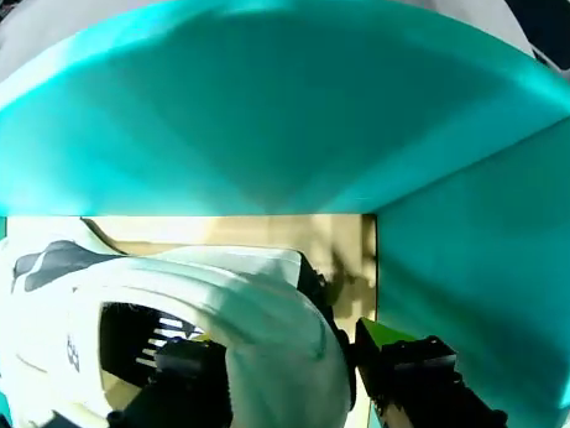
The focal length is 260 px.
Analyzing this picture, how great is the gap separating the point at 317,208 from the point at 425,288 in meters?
0.07

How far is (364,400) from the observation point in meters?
0.15

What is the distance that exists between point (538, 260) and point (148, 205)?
163mm

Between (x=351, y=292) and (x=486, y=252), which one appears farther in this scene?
(x=351, y=292)

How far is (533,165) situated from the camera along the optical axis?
0.04 meters

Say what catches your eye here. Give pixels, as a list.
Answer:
- shoe [53,301]

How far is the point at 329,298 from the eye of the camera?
15.3 centimetres

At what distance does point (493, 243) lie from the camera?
0.06 meters

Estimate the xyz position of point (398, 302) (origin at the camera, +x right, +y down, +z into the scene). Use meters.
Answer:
(0.058, 0.045, 0.120)

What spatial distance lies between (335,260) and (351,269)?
1.2 cm

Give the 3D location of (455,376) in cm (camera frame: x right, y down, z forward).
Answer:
(5.1, 5.0, 5.6)

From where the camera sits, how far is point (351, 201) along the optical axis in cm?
12.4

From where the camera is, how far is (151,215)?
0.501ft

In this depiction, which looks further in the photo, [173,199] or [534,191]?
[173,199]

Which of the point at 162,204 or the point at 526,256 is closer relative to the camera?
the point at 526,256

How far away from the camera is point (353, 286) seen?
15.3 cm

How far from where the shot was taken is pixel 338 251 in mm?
154

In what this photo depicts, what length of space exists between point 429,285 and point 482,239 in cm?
3.8
